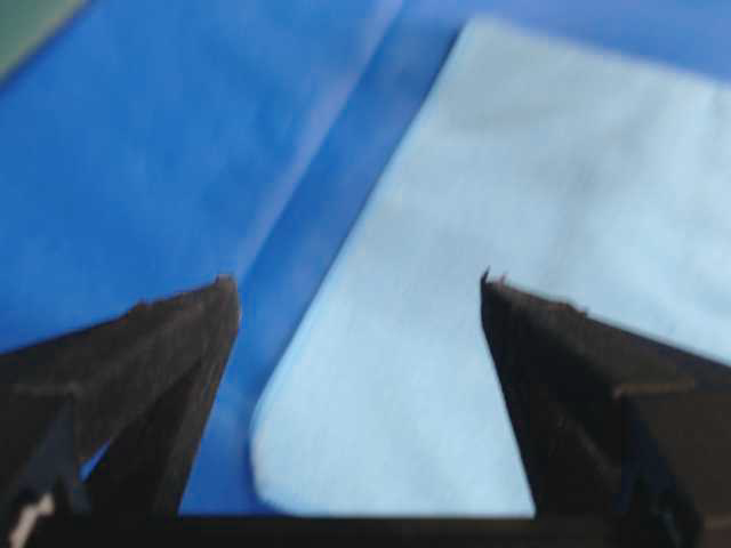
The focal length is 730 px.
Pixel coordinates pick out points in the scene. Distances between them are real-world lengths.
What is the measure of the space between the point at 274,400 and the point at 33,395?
0.21 m

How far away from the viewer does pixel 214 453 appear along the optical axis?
0.28 meters

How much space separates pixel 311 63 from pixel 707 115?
21.2cm

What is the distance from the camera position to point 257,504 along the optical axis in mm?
273

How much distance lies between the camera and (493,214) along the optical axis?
1.139 feet

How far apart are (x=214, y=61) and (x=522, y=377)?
0.32 m

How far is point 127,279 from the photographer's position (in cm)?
32.3

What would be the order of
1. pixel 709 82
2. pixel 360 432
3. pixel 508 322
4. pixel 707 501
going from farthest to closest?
pixel 709 82 → pixel 360 432 → pixel 508 322 → pixel 707 501

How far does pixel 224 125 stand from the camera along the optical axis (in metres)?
0.38

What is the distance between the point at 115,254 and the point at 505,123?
206mm

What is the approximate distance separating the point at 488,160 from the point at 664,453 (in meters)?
0.29

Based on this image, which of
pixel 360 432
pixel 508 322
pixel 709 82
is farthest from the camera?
pixel 709 82

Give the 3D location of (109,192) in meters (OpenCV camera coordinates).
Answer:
(-0.118, -0.037, 0.352)

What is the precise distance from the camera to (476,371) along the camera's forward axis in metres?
0.30

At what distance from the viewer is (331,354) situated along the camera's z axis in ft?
1.01

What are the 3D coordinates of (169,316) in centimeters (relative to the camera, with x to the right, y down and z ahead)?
(-3.2, 0.8, 12.8)

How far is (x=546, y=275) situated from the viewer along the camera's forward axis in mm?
328

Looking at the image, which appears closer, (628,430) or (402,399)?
(628,430)

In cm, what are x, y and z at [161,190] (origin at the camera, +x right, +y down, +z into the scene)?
(-9.3, -3.9, 35.4)

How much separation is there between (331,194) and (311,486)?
0.14 m

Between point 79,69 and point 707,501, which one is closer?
point 707,501

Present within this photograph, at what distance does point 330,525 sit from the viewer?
8.7 centimetres
